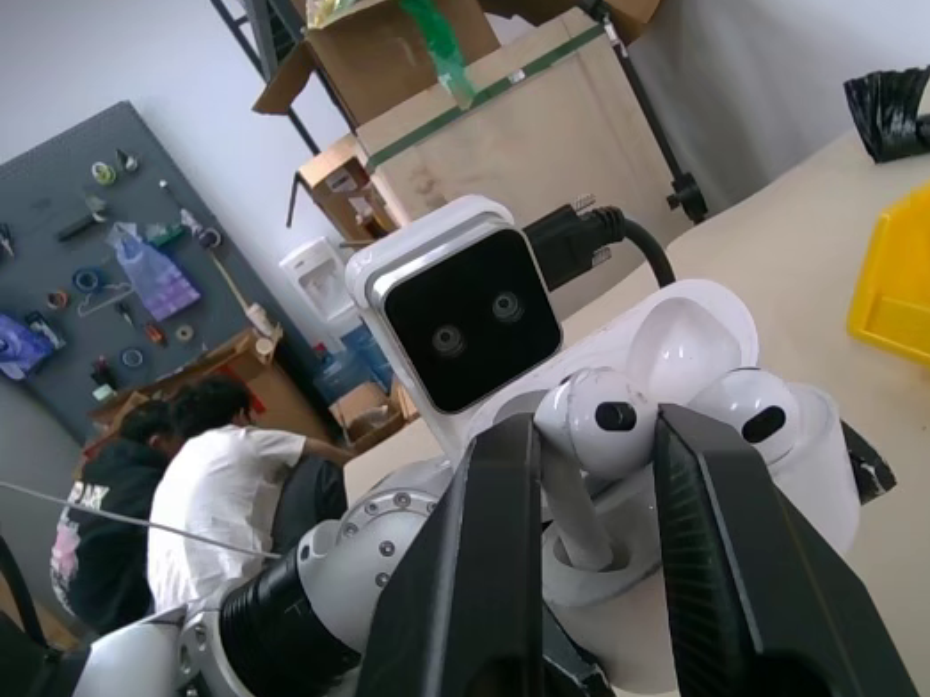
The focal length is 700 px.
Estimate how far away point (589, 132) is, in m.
1.03
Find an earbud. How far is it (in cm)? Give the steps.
Location: (594, 415)
Endpoints: (561, 385), (645, 464)
Span in pixels = sqrt((645 - 561)^2 + (464 - 385)^2) = 115 px
Physical span ≈ 1.7 cm
Depth = focal length * physical span / span in pixels = 700 * 1.7 / 115 = 10.3 cm
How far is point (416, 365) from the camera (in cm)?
17.8
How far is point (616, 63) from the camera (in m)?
1.02
